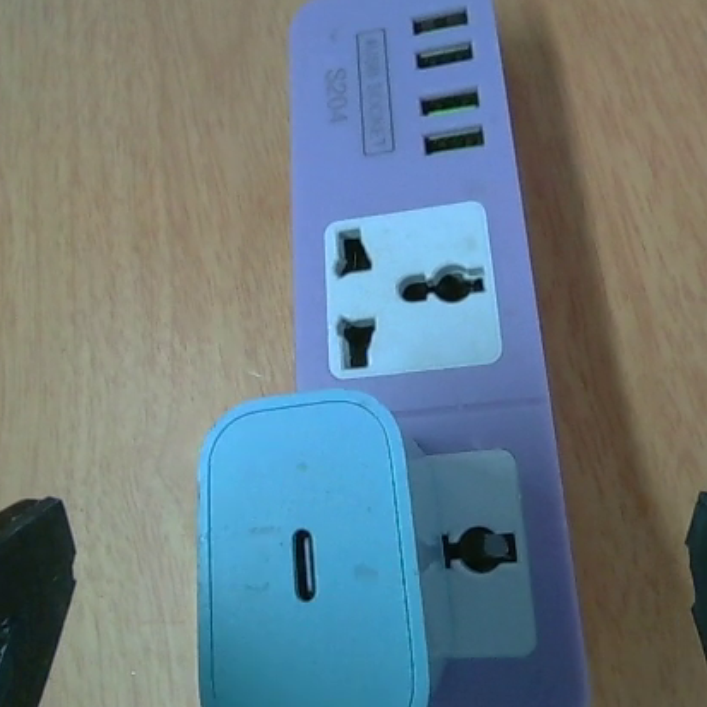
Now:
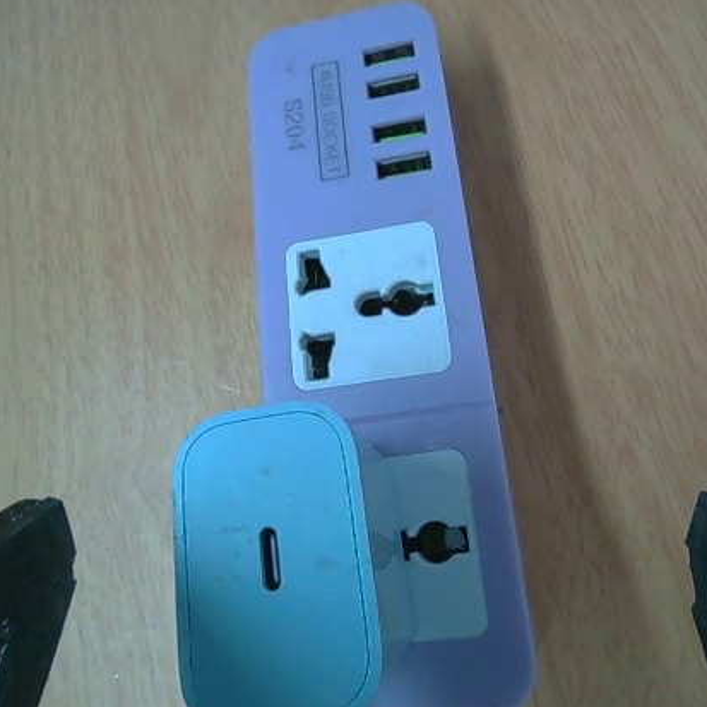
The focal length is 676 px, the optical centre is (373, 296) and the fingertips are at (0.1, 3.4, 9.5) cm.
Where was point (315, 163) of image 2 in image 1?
[358, 136]
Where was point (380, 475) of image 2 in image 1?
[421, 474]
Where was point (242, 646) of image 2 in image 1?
[269, 662]
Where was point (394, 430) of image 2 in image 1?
[438, 426]
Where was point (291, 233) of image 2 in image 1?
[331, 211]
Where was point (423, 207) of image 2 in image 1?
[474, 186]
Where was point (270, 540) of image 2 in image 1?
[304, 544]
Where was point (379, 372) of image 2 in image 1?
[422, 362]
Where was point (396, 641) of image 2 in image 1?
[436, 659]
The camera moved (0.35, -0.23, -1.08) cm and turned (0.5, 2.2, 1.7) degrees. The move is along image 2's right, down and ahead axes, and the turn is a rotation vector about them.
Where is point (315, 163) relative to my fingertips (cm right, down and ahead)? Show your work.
Match in image 1: (358, 136)
Lens distortion: small
Without the rotation = (358, 136) rotated by (-0.5, -2.2, -1.7) degrees = (327, 143)
Disparity in y = 143 - 163 = -20 px
Pixels from centre = 143 - 296 = -153 px
Depth = (focal length · move down - pixels from centre · move ahead) / disparity = (676 · (-0.23) - (-153) · (-1.08)) / (-20) = (-155.48 - 165.24) / (-20) = -320.72 / (-20) = 16.0 cm
Right of the camera = (x - centre x) · depth / focal length = (315 - 373) · 16.0 / 676 = -1.4 cm
Down from the camera = (y - centre y) · depth / focal length = (163 - 296) · 16.0 / 676 = -3.1 cm
Offset = (right, down, depth) - fingertips = (-1.4, -3.1, 16.0) - (0.1, 3.4, 9.5) = (-1.5, -6.5, 6.5) cm
Between the fingers? no
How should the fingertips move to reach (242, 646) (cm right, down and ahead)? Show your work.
Match in image 1: (269, 662)
Lens distortion: small
Without the rotation = (269, 662) rotated by (-0.5, -2.2, -1.7) degrees = (253, 675)
Disparity in y = 675 - 646 = 29 px
Pixels from centre = 675 - 296 = 379 px
Depth = (focal length · move down - pixels from centre · move ahead) / disparity = (676 · (-0.23) - 379 · (-1.08)) / 29 = (-155.48 - (-409.32)) / 29 = 253.84 / 29 = 8.8 cm
Right of the camera = (x - centre x) · depth / focal length = (242 - 373) · 8.8 / 676 = -1.7 cm
Down from the camera = (y - centre y) · depth / focal length = (646 - 296) · 8.8 / 676 = 4.6 cm
Offset = (right, down, depth) - fingertips = (-1.7, 4.6, 8.8) - (0.1, 3.4, 9.5) = (-1.8, 1.2, -0.7) cm
Between the fingers? yes
